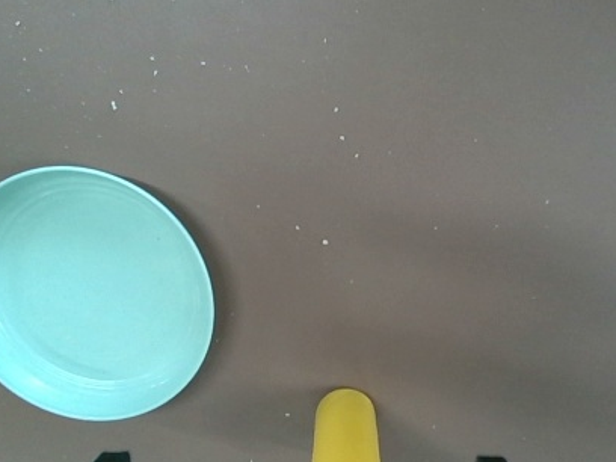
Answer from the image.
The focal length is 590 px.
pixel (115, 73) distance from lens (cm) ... 42.3
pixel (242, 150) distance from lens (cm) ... 42.6
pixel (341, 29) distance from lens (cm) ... 40.0
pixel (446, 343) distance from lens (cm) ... 44.4
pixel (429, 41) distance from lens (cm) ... 39.5
